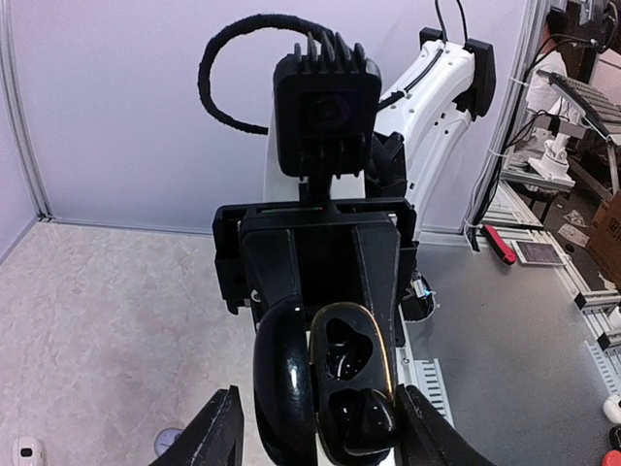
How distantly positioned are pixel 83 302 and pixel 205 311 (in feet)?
0.713

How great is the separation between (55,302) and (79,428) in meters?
0.244

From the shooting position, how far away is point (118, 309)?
1.583 feet

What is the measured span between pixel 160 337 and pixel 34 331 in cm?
23.1

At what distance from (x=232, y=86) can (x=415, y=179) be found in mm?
349

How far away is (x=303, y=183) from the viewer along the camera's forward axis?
17.1cm

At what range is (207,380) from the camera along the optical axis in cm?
41.2

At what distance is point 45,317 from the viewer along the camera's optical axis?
436mm

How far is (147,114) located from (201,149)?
4.96 inches

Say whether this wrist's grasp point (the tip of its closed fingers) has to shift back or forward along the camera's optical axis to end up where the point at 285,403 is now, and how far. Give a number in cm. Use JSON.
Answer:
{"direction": "back", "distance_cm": 2.0}

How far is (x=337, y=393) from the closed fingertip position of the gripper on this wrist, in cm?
0.8

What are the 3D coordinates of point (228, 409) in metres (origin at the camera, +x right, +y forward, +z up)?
(-0.023, 0.084, -0.048)

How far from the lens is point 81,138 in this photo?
1.917ft

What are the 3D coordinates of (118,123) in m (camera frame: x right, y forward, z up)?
(-0.375, 0.573, 0.214)

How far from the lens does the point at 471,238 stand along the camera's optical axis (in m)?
0.705

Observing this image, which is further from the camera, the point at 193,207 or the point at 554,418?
the point at 193,207

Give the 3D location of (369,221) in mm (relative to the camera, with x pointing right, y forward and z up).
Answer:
(25, 149, 5)

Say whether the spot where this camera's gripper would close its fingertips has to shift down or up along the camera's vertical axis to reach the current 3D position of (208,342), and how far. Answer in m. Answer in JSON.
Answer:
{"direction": "down", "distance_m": 0.105}

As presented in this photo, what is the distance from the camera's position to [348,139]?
12.1 cm

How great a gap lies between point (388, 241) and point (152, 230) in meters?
0.680

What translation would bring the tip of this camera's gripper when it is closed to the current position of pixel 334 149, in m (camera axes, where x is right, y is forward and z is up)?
(0.007, 0.030, 0.082)

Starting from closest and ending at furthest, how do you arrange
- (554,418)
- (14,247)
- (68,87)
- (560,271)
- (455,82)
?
(455,82)
(554,418)
(68,87)
(14,247)
(560,271)

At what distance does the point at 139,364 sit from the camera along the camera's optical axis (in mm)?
413

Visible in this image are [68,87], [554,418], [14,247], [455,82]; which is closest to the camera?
[455,82]

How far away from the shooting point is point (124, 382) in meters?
0.386

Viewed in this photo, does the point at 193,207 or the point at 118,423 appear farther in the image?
the point at 193,207
